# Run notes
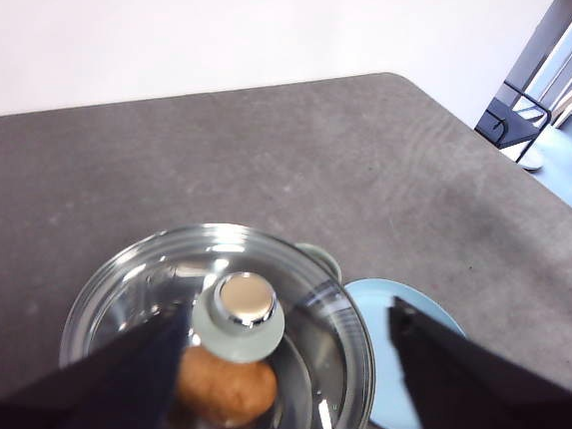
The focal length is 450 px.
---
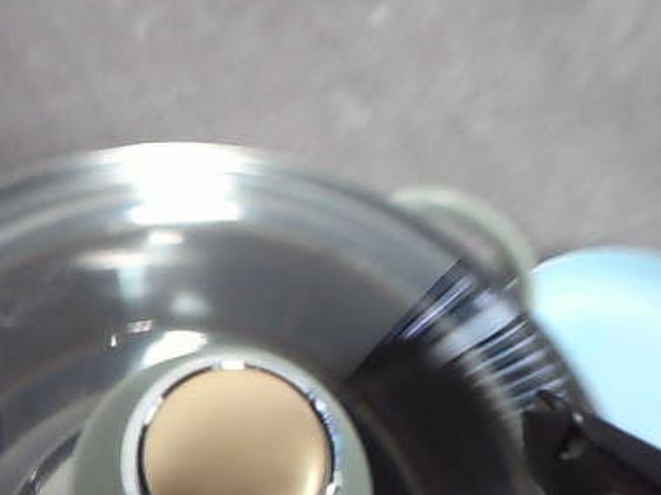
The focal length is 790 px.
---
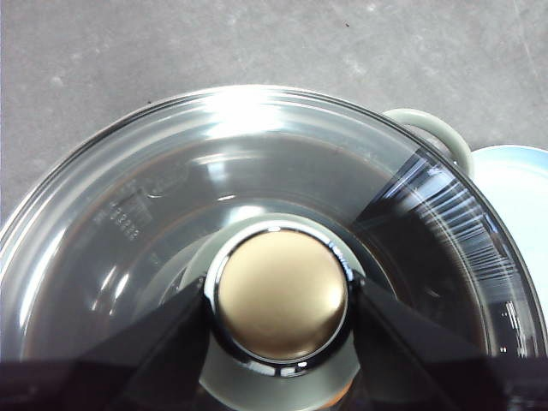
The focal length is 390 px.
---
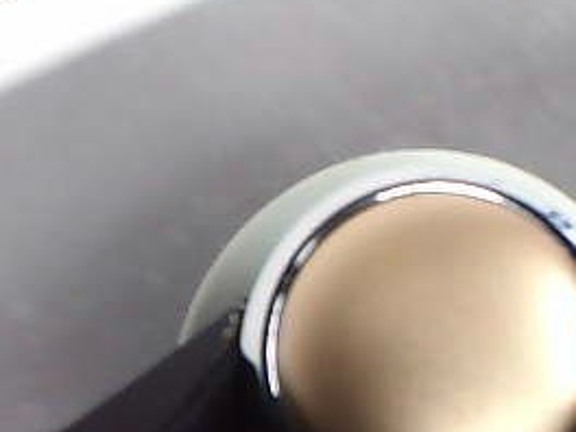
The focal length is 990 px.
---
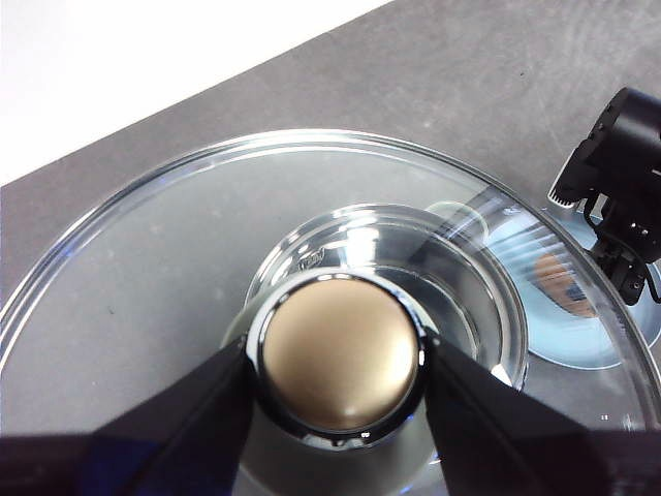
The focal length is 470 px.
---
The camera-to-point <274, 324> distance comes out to 10.8 cm.
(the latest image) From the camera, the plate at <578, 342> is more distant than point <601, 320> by 33.7 cm.
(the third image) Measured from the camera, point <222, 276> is 10.9 cm away.
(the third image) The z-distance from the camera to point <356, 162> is 20.7 cm.
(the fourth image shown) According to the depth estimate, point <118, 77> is 77.6 cm from the camera.
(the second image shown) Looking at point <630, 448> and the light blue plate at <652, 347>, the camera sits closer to point <630, 448>.
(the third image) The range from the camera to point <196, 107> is 20.2 cm.
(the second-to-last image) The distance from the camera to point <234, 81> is 75.1 cm.
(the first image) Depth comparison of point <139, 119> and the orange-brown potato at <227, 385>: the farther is point <139, 119>.
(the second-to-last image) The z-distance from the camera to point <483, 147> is 67.3 cm.
